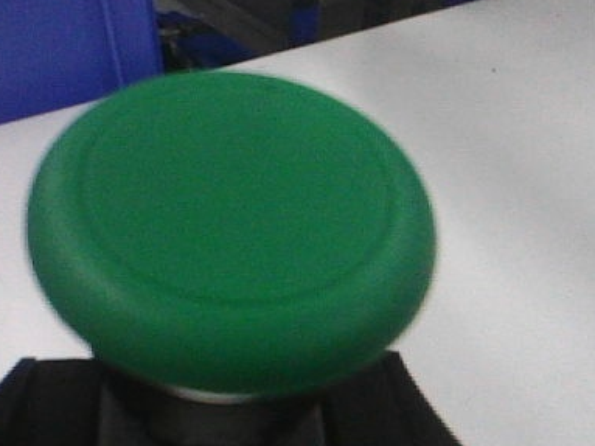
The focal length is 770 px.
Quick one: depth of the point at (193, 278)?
7.1 centimeters
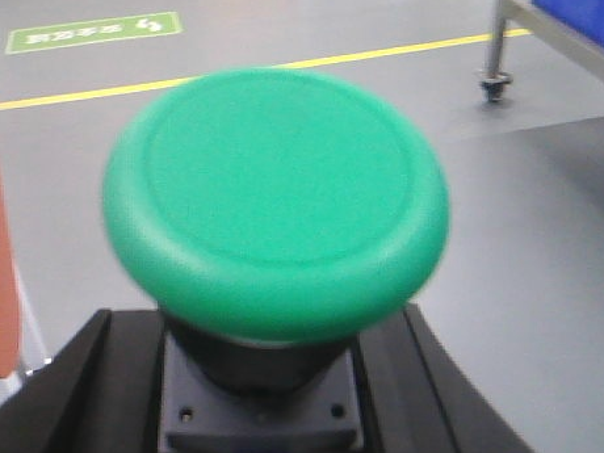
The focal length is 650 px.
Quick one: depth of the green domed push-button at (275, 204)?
7.7 centimeters
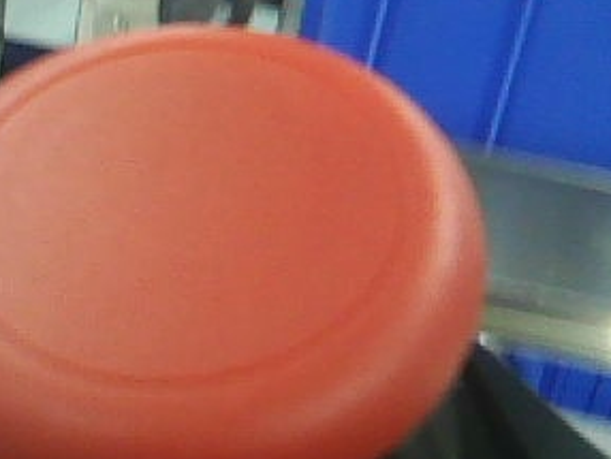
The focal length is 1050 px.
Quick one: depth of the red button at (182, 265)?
7.5 centimeters
